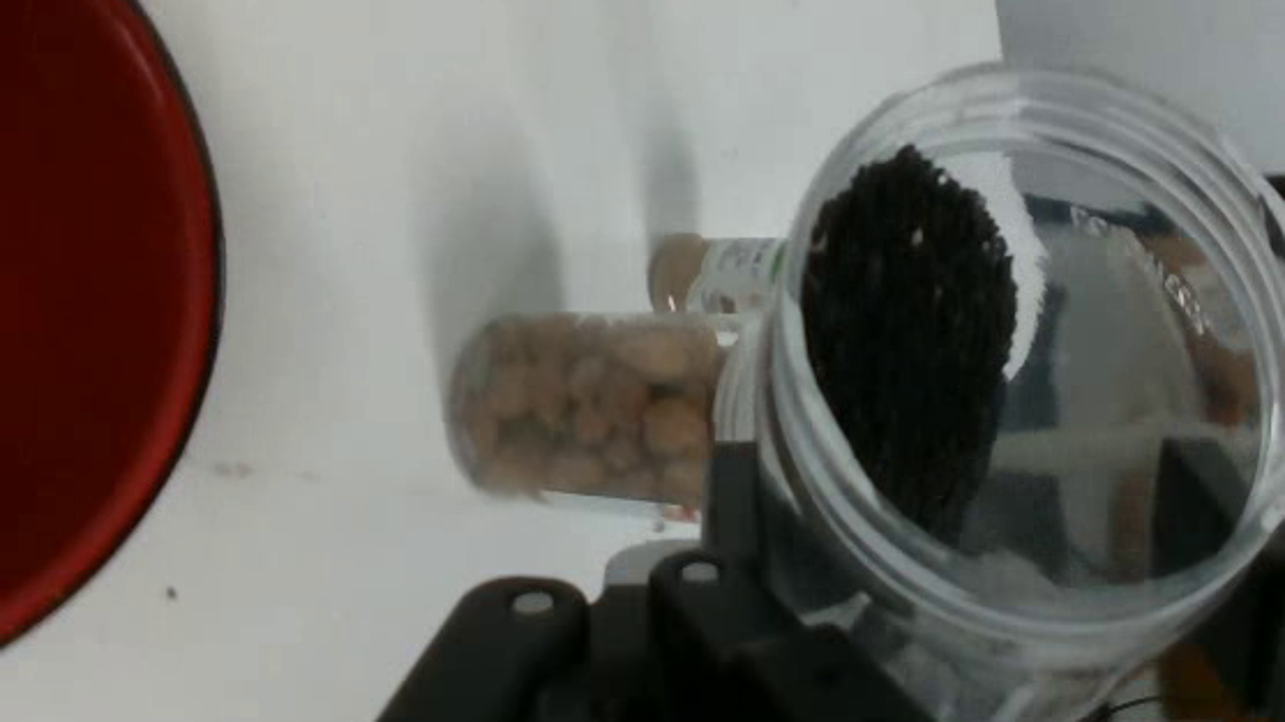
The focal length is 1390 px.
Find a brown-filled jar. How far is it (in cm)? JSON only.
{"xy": [577, 404], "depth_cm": 41.6}
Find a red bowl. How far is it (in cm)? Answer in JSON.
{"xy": [93, 257], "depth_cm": 30.0}
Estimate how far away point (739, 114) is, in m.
0.577
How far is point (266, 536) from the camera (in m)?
0.386
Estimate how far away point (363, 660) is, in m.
0.416
